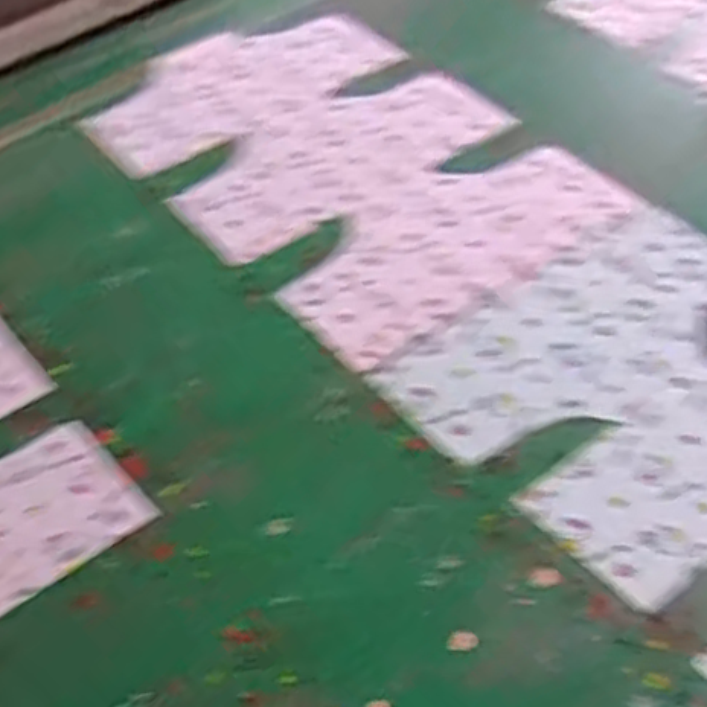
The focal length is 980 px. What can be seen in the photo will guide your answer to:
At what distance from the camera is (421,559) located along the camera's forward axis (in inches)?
26.49

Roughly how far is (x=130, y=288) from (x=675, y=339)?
47.1 centimetres

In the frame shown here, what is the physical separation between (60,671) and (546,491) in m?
0.366

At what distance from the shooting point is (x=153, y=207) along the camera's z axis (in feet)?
3.157

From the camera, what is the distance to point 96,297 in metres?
0.891

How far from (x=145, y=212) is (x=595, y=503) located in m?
0.512

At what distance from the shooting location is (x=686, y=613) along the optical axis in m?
0.638

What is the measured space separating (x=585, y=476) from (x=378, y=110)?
507 mm

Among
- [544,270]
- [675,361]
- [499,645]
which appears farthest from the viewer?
[544,270]

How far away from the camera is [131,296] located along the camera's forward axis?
0.887 metres

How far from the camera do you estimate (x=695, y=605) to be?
642 mm

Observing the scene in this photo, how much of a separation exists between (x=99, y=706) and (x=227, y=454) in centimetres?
21.6

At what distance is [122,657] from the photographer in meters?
0.632

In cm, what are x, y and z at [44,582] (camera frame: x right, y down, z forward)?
(-22.1, 16.4, 67.5)

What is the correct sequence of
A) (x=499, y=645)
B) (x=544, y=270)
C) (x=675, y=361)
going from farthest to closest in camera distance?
1. (x=544, y=270)
2. (x=675, y=361)
3. (x=499, y=645)

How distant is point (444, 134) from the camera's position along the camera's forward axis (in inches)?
40.76

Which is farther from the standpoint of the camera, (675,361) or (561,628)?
(675,361)

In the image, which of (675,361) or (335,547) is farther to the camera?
(675,361)

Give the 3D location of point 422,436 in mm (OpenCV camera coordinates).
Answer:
(53, 66, 752)

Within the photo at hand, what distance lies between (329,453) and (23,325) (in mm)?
322

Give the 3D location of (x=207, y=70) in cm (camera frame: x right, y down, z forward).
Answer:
(-16.4, -30.5, 115.3)

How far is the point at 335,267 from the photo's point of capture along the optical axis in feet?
2.955
